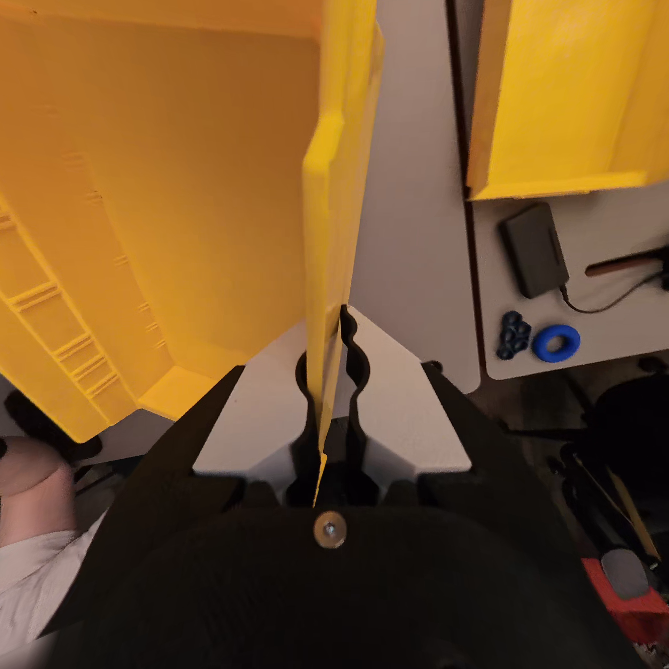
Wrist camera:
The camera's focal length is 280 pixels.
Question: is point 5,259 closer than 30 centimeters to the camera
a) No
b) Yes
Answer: b) Yes

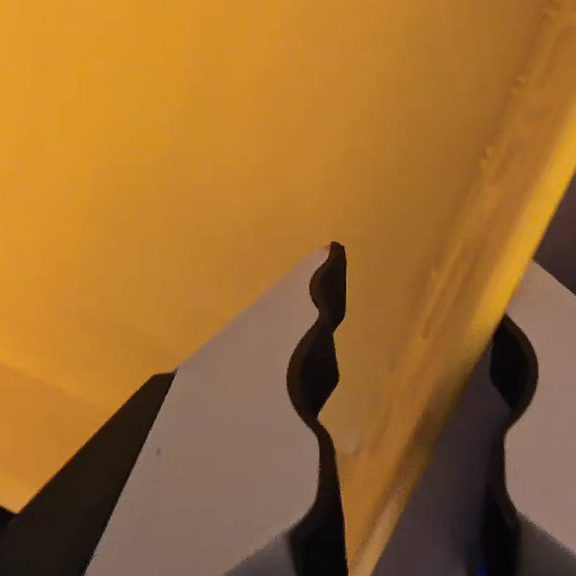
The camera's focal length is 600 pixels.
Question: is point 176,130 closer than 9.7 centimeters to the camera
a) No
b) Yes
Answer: a) No

